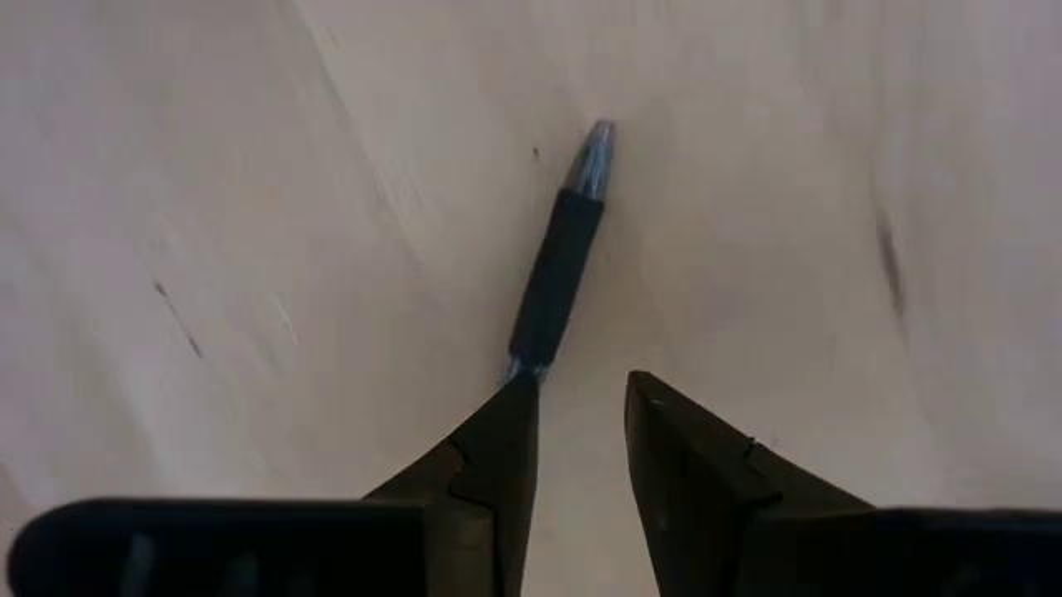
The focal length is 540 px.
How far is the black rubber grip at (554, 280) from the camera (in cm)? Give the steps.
Real size ≈ 1.1 cm
Edge pixels: (531, 273), (576, 288)
Size in pixels = √((576 − 531)² + (288 − 273)²) = 47 px
Depth = focal length × real size / size in pixels = 540 × 1.1 / 47 = 12.6 cm
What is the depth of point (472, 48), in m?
0.121
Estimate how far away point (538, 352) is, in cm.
12.8
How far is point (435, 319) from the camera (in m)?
0.135
